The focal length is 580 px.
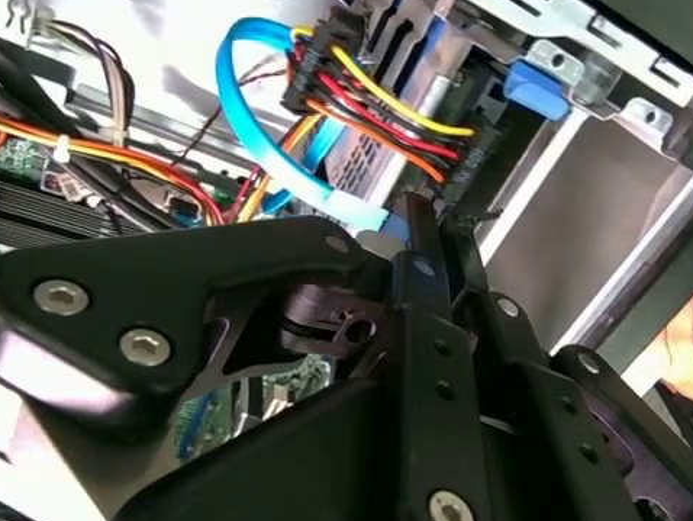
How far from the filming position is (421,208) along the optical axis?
5.75 inches

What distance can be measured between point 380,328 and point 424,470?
39 mm

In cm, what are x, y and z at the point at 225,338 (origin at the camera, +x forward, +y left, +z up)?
(9.6, 2.0, -1.3)

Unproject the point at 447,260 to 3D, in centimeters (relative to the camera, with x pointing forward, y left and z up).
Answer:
(14.0, -2.5, 0.0)

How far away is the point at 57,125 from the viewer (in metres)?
0.200

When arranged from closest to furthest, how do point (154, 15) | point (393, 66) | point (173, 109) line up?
point (393, 66) → point (154, 15) → point (173, 109)

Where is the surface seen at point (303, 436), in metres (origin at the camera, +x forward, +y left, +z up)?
(0.074, 0.005, -0.022)

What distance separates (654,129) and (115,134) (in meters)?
0.196

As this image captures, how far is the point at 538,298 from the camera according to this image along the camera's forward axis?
0.242m

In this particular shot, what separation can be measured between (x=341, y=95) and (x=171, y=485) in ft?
0.366

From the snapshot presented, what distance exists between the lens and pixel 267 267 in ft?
0.316

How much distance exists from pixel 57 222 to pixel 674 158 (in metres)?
0.280

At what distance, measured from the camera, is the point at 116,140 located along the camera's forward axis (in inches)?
9.26

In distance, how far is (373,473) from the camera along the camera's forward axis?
7.2cm

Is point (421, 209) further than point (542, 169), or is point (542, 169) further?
point (542, 169)

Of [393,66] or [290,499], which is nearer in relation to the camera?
[290,499]

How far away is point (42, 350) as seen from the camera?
66 mm

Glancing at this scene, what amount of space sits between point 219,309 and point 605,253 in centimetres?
16.8

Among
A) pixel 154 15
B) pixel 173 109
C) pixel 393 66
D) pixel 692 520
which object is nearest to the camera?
pixel 692 520

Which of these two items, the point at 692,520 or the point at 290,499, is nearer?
the point at 290,499

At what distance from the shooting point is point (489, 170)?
166 millimetres

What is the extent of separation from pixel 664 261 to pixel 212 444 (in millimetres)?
262

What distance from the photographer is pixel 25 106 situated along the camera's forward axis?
19.4 centimetres
